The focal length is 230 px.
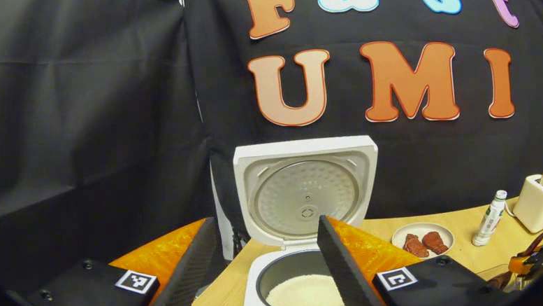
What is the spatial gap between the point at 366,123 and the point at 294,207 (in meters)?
0.494

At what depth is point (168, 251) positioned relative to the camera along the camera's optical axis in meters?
0.097

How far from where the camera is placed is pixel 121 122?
1.980 ft

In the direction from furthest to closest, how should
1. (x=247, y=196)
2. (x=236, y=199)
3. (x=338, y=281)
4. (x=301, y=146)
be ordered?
(x=236, y=199), (x=247, y=196), (x=301, y=146), (x=338, y=281)

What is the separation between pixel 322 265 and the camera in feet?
1.402

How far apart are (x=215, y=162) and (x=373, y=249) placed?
107.6 cm

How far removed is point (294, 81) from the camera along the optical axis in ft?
2.686

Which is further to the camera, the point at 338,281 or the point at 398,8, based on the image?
the point at 398,8

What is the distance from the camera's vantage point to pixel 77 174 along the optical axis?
44.4cm

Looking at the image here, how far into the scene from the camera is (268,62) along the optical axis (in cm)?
84.3

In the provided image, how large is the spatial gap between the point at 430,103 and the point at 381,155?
27.2cm

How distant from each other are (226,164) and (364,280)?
106.5 cm

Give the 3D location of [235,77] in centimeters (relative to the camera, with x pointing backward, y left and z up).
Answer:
(-94.9, 16.4, 38.6)

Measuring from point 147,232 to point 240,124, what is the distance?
0.671m

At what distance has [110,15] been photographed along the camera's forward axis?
0.497 metres

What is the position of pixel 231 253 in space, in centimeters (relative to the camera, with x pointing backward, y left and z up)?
(-132.8, 25.1, -76.1)

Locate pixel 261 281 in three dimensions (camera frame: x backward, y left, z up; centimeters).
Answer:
(-35.8, 1.5, -27.5)

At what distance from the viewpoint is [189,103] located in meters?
0.959

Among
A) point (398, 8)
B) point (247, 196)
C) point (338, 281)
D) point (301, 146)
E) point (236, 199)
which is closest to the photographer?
point (338, 281)

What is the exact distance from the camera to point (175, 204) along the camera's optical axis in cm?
84.7

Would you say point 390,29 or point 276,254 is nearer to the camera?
point 276,254

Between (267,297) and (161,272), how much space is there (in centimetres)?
41.3

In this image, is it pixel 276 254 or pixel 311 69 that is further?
pixel 311 69
